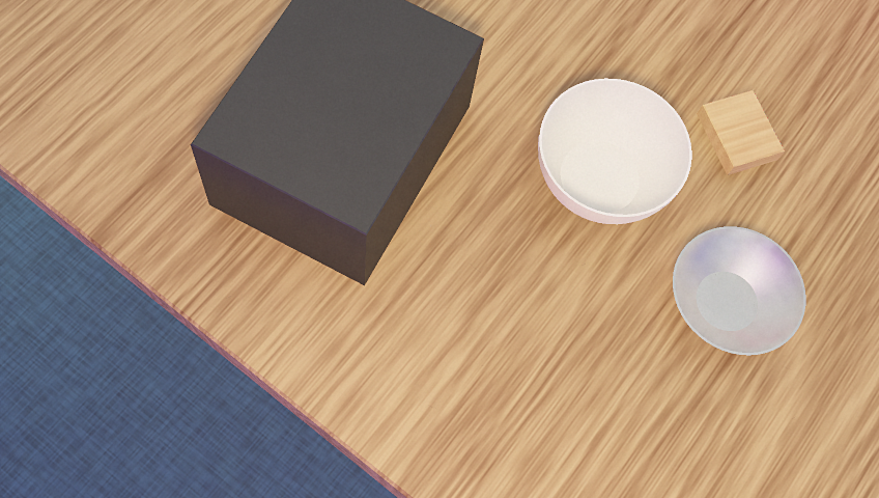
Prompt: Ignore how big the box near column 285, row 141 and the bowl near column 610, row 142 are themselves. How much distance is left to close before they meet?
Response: 5.3 cm

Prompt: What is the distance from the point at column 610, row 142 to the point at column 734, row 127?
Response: 8.7 cm

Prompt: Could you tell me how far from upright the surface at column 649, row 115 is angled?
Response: 19°

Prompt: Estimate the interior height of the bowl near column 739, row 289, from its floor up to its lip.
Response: 2.3 cm

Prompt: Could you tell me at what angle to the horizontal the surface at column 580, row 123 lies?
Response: 54°

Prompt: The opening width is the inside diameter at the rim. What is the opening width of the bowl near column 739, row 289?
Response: 8.3 cm

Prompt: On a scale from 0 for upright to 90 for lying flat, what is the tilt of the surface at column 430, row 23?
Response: 90°

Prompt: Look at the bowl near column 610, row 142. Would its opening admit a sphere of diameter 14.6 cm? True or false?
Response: false

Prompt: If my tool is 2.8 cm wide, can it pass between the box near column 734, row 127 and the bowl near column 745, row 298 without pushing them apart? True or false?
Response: true

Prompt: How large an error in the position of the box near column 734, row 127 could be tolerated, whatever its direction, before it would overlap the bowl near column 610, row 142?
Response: 4.6 cm

